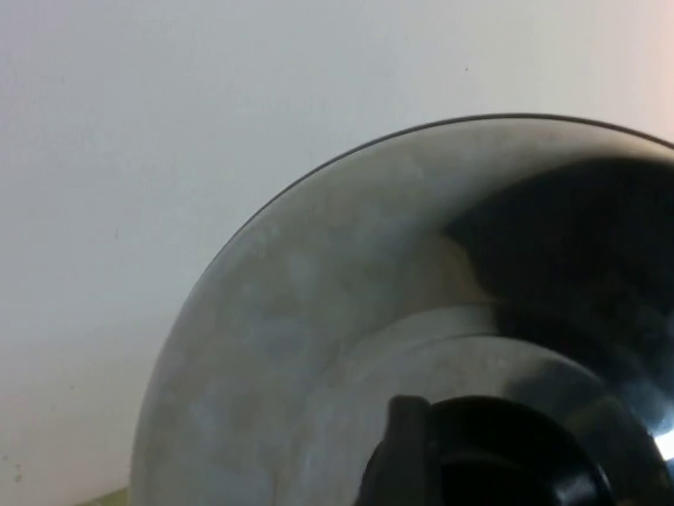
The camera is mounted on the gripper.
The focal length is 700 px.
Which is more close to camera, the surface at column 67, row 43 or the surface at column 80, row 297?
the surface at column 67, row 43
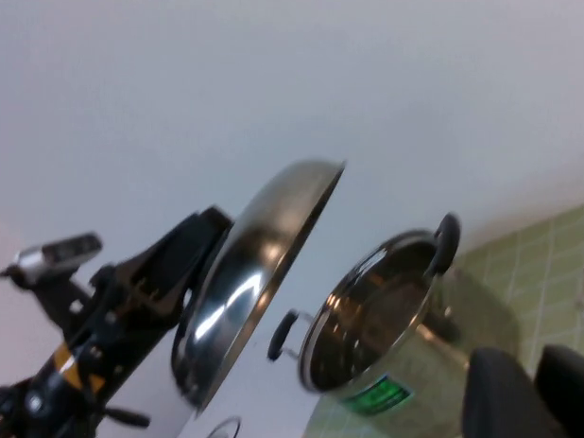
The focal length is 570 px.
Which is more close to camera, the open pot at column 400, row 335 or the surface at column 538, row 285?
the open pot at column 400, row 335
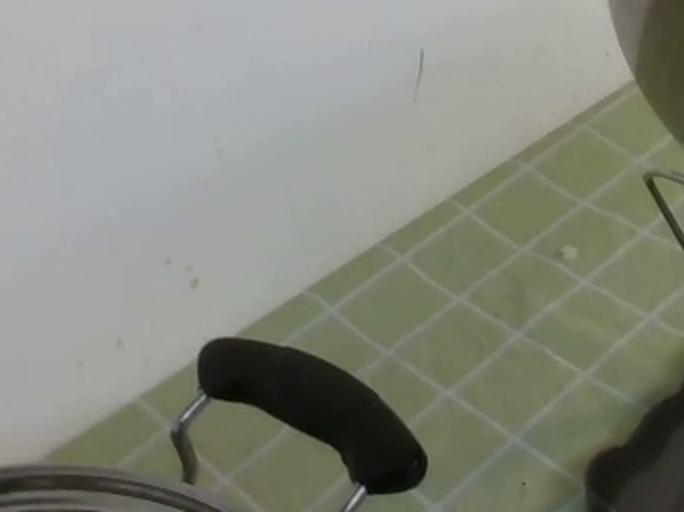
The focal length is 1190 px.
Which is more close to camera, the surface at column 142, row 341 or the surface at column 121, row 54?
the surface at column 121, row 54
